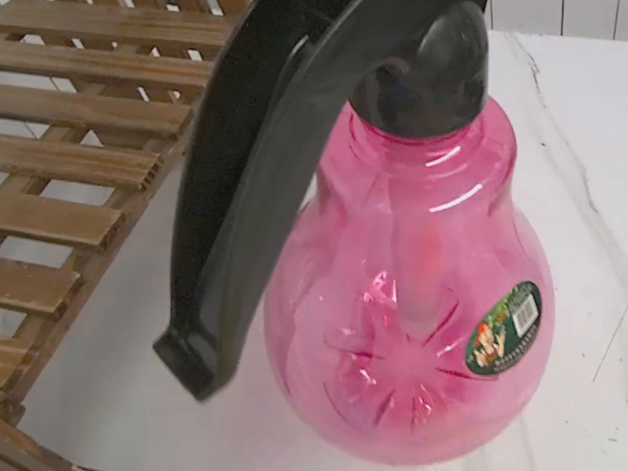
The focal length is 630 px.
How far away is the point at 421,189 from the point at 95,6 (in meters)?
0.359

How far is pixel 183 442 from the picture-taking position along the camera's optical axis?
1.472 ft

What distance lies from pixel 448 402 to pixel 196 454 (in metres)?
0.226

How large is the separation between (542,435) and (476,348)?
0.558 feet

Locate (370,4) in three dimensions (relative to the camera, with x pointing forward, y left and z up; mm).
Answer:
(171, -17, 59)

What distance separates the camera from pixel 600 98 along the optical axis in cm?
53.6

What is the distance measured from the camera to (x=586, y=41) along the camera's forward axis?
57.9cm

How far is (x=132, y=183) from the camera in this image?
0.386 metres

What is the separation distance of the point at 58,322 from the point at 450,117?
23.3 cm

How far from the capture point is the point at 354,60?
178 millimetres

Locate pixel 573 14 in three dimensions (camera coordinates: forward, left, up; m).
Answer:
(0.624, -0.277, 0.221)

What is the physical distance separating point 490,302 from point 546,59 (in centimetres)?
40.2

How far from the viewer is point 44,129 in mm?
476

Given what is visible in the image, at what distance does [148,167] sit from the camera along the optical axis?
390 mm

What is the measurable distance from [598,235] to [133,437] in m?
0.357

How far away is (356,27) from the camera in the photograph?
173 mm

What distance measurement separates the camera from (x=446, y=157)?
22.1 cm

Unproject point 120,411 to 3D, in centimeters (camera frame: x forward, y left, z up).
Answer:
(47.3, 12.4, -11.1)
